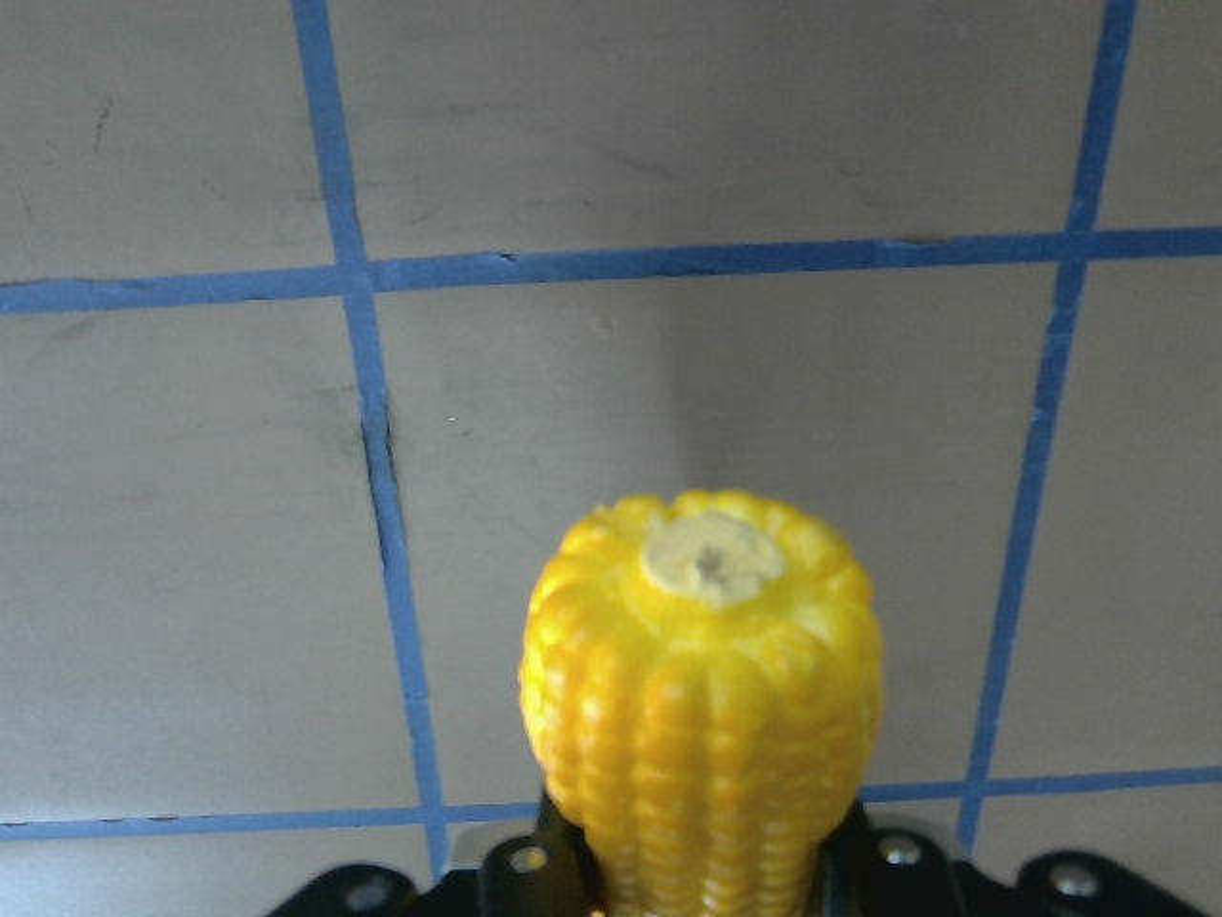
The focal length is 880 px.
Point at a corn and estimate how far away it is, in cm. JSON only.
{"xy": [701, 673], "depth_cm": 10.2}
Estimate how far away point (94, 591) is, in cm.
33.6
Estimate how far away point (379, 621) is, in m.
0.34
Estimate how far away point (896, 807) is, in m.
0.39
